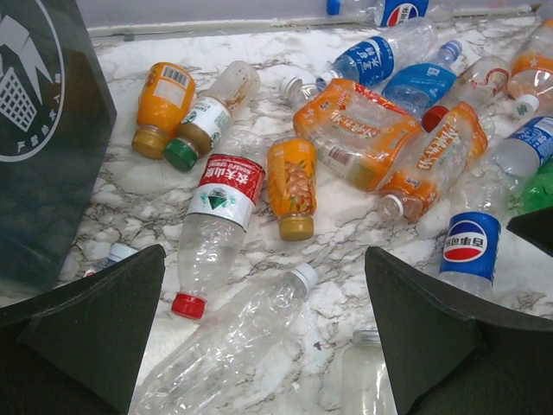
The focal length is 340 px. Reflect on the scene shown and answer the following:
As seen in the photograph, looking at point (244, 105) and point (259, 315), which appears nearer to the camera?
point (259, 315)

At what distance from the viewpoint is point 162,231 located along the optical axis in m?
0.40

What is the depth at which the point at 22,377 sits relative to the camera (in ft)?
0.22

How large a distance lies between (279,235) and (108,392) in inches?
11.51

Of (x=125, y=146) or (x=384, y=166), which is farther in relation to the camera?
(x=125, y=146)

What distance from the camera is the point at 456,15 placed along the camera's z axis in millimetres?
637

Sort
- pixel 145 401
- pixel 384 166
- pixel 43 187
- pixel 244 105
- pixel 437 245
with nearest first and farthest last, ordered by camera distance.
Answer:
pixel 43 187, pixel 145 401, pixel 384 166, pixel 437 245, pixel 244 105

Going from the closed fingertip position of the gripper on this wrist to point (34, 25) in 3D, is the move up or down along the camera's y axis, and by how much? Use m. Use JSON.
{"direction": "up", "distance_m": 0.162}

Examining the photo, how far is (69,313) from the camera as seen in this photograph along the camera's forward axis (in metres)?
0.08

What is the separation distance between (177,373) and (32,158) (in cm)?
23.9

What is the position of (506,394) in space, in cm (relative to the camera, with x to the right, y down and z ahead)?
(4.1, 3.3, 6.1)

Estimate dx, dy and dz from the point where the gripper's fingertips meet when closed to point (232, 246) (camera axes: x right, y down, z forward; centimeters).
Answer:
(-4.4, 1.9, 21.5)

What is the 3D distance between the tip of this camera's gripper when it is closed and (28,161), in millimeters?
241

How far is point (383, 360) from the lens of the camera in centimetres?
35.6

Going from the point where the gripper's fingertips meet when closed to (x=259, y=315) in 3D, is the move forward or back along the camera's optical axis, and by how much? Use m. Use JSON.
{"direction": "forward", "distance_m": 0.215}

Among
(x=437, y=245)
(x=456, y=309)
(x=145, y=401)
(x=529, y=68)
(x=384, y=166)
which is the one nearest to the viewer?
(x=456, y=309)

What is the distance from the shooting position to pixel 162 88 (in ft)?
1.37

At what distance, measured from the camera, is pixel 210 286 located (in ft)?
1.15

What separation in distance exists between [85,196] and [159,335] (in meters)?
0.18

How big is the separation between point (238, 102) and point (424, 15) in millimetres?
390

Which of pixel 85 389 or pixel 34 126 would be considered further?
pixel 34 126

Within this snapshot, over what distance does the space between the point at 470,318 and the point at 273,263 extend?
0.33 m

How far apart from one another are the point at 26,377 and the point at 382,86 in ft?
1.80

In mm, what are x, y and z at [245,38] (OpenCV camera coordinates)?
(-55, -286, 557)

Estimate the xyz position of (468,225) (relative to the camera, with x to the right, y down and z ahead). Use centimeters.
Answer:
(21.5, 1.5, 38.1)

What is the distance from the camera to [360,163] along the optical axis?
1.324 feet

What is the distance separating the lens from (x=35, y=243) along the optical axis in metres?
0.30
